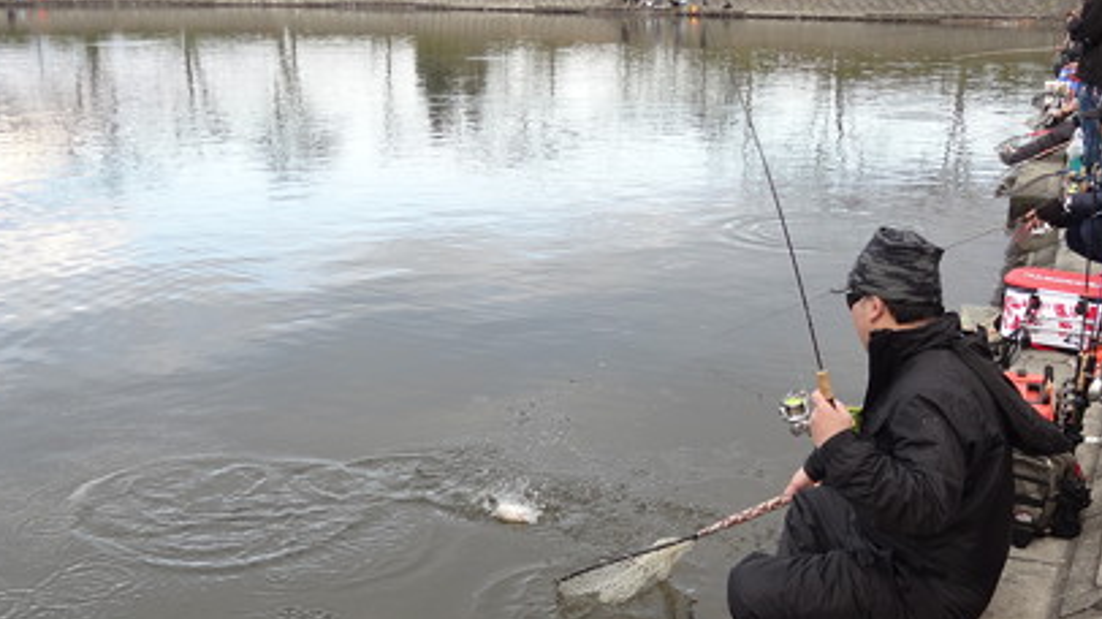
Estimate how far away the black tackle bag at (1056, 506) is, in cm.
439.1
